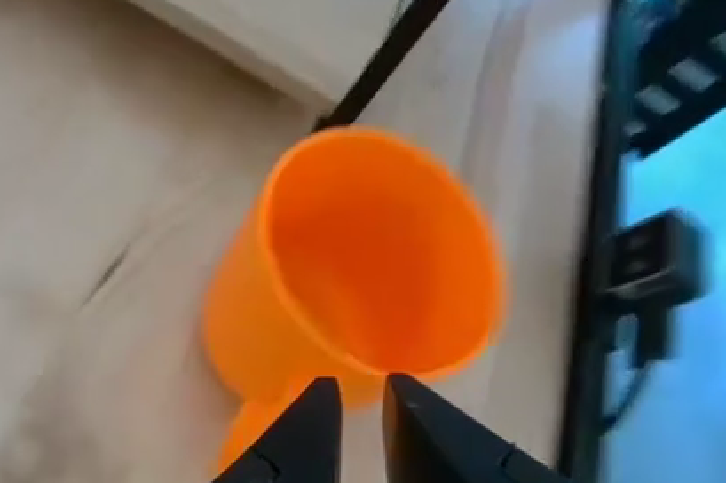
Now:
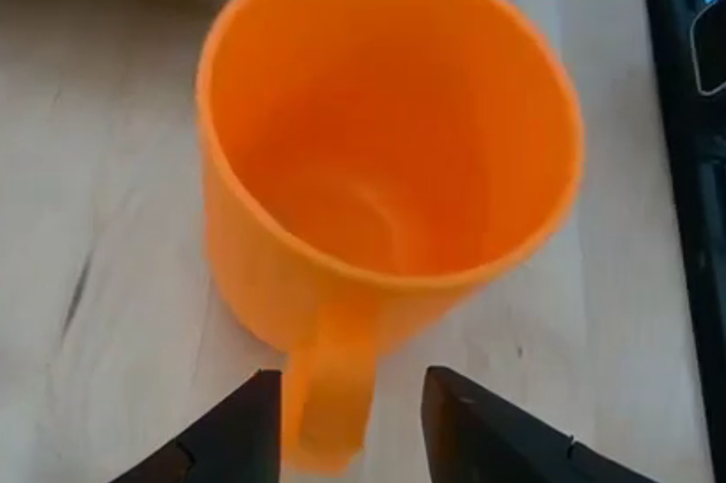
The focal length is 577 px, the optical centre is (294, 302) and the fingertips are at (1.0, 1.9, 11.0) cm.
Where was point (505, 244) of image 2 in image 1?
[431, 363]
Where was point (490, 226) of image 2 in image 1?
[424, 345]
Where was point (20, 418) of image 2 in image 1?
[30, 354]
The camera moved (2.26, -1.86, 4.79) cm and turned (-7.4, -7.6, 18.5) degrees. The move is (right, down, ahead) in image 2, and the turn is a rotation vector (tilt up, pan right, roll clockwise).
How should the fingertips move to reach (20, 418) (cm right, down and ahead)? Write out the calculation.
Same point in image 1: (30, 354)
Lens distortion: small
Corrected for the turn = (30, 354) rotated by (7.4, 7.6, -18.5) degrees = (135, 344)
Parallax in x = 135 - 20 = 115 px
Pixels from centre = 135 - 294 = -159 px
Depth = (focal length * move right - pixels from centre * move ahead) / parallax = (577 * 2.26 - (-159) * 4.79) / 115 = (1304.02 - (-761.61)) / 115 = 2065.63 / 115 = 18.0 cm
Right of the camera = (x - centre x) * depth / focal length = (20 - 294) * 18.0 / 577 = -8.5 cm
Down from the camera = (y - centre y) * depth / focal length = (418 - 302) * 18.0 / 577 = 3.6 cm
Offset = (right, down, depth) - fingertips = (-8.5, 3.6, 18.0) - (1.0, 1.9, 11.0) = (-9.5, 1.7, 7.0) cm
Would the fingertips close on that exact spot? no
